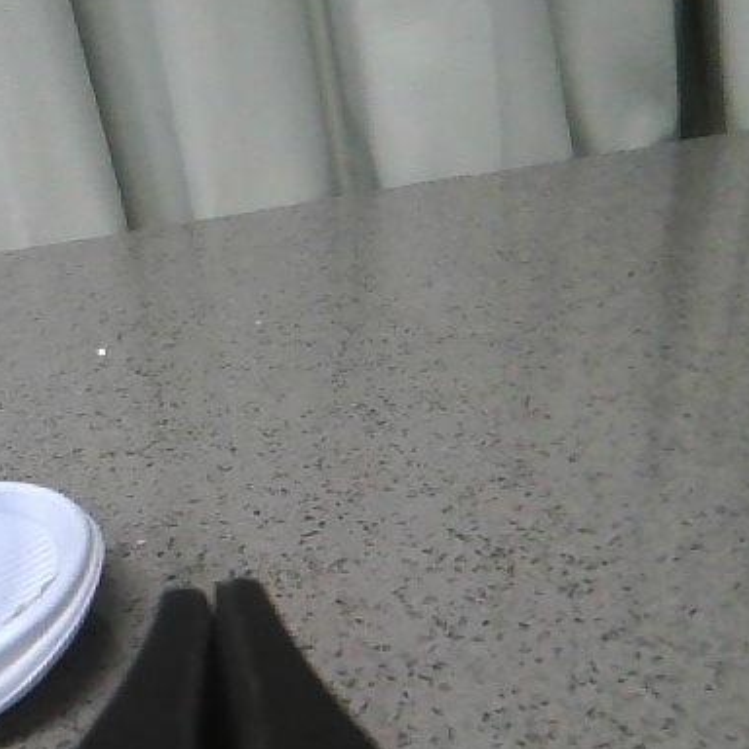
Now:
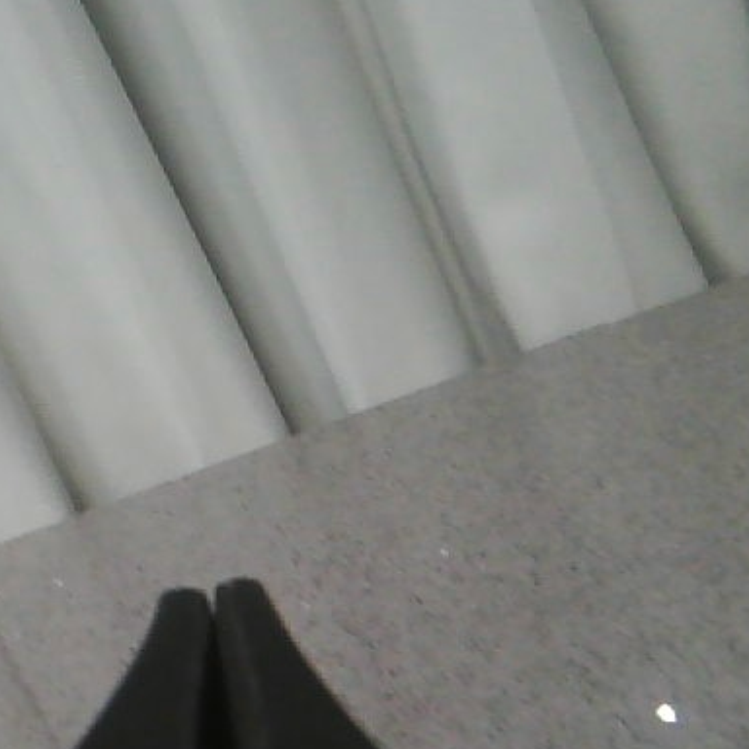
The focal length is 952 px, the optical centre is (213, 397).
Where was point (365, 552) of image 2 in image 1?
[178, 321]
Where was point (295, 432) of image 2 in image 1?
[135, 227]
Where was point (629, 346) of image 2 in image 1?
[486, 195]
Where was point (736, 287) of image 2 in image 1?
[599, 160]
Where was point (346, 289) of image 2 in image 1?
[217, 80]
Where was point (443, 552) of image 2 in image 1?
[258, 326]
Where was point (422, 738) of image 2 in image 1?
[191, 460]
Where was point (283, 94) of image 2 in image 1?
out of view
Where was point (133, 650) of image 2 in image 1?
out of view
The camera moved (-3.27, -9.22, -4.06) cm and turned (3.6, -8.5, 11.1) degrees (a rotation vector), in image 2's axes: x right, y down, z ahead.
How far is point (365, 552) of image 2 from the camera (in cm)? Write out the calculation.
Same point in image 1: (178, 321)
Lens distortion: small
Without the rotation = (178, 321) rotated by (-3.6, 8.5, -11.1) degrees = (310, 375)
Parallax in y = 375 - 552 = -177 px
Pixels from centre = 375 - 397 = -22 px
Depth = (focal length × move down - pixels from centre × move ahead) / parallax = (952 × (-9.22) - (-22) × (-4.06)) / (-177) = (-8777.44 - 89.32) / (-177) = -8866.76 / (-177) = 50.1 cm
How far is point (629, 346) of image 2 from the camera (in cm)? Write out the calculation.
Same point in image 1: (486, 195)
Lens distortion: small
Without the rotation = (486, 195) rotated by (-3.6, 8.5, -11.1) degrees = (600, 183)
Parallax in y = 183 - 346 = -163 px
Pixels from centre = 183 - 397 = -214 px
Depth = (focal length × move down - pixels from centre × move ahead) / parallax = (952 × (-9.22) - (-214) × (-4.06)) / (-163) = (-8777.44 - 868.84) / (-163) = -9646.28 / (-163) = 59.2 cm
